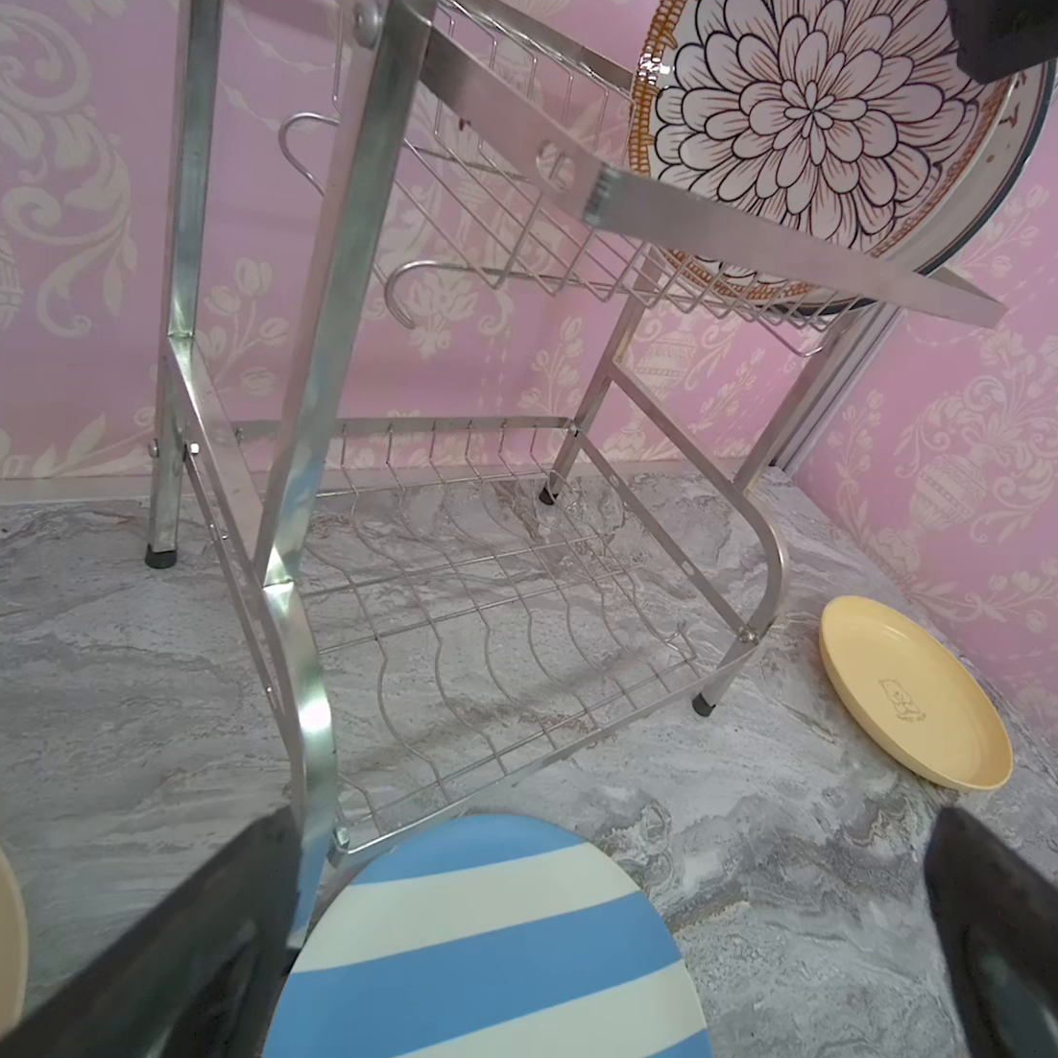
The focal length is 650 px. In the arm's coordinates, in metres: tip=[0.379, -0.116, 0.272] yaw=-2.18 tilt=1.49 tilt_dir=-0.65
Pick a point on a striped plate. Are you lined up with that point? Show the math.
Striped plate: at (494, 944)
Spot straight below the gripper: below the picture
Error right in the picture ≈ 0.059 m
Error up in the picture ≈ 0.104 m
Picture right, in the arm's axes = (cos(yaw), sin(yaw)) = (cos(-2.18), sin(-2.18)) = (-0.572, -0.820)
Picture up, in the arm's axes = (-sin(yaw), cos(yaw)) = (0.820, -0.572)
Move = error right * picture right + error up * picture up = 0.059 * (-0.572, -0.820) + 0.104 * (0.820, -0.572) = (0.052, -0.108) m
New position = tip + move = (0.379, -0.116) + (0.052, -0.108) = (0.431, -0.224) m
Length of the move = sqrt(0.052^2 + (-0.108)^2) = 0.120 m
Lined up (within 0.02 m)? 0.120 >= 0.02, so no
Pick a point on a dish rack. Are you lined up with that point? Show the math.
Dish rack: at (423, 536)
Spot straight below the gripper: below the picture
Error right in the picture ≈ -0.039 m
Error up in the picture ≈ 0.360 m
Picture right, in the arm's axes = (cos(yaw), sin(yaw)) = (cos(-2.18), sin(-2.18)) = (-0.572, -0.820)
Picture up, in the arm's axes = (-sin(yaw), cos(yaw)) = (0.820, -0.572)
Move = error right * picture right + error up * picture up = -0.039 * (-0.572, -0.820) + 0.360 * (0.820, -0.572) = (0.318, -0.174) m
New position = tip + move = (0.379, -0.116) + (0.318, -0.174) = (0.697, -0.290) m
Length of the move = sqrt(0.318^2 + (-0.174)^2) = 0.362 m
Lined up (within 0.02 m)? 0.362 >= 0.02, so no
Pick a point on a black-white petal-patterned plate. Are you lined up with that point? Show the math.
Black-white petal-patterned plate: at (807, 108)
Spot straight below the gripper: below the picture
Error right in the picture ≈ 0.073 m
Error up in the picture ≈ 0.335 m
Picture right, in the arm's axes = (cos(yaw), sin(yaw)) = (cos(-2.18), sin(-2.18)) = (-0.572, -0.820)
Picture up, in the arm's axes = (-sin(yaw), cos(yaw)) = (0.820, -0.572)
Move = error right * picture right + error up * picture up = 0.073 * (-0.572, -0.820) + 0.335 * (0.820, -0.572) = (0.233, -0.251) m
New position = tip + move = (0.379, -0.116) + (0.233, -0.251) = (0.612, -0.367) m
Length of the move = sqrt(0.233^2 + (-0.251)^2) = 0.342 m
Lined up (within 0.02 m)? 0.342 >= 0.02, so no
